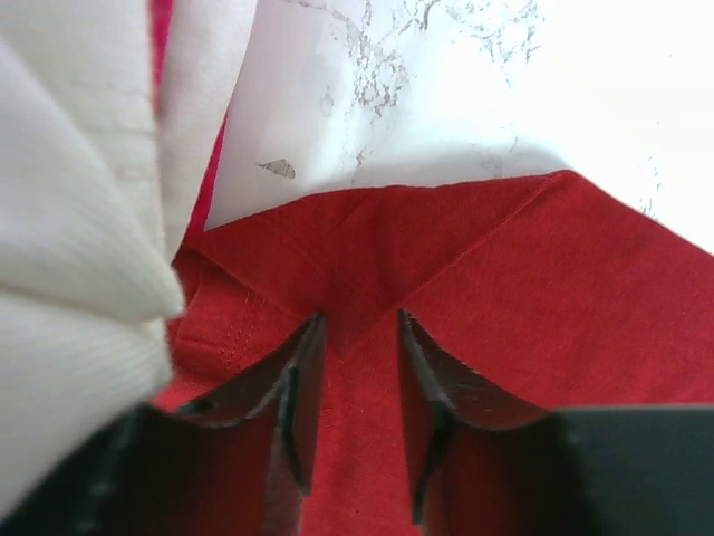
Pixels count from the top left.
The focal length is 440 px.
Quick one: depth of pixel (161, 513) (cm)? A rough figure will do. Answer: 4 cm
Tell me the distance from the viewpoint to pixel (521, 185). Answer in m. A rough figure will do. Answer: 0.15 m
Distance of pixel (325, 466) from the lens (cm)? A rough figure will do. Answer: 18 cm
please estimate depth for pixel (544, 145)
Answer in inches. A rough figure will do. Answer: 6 in
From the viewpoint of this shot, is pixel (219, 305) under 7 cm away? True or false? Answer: False
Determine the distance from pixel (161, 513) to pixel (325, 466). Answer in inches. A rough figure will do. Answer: 6 in
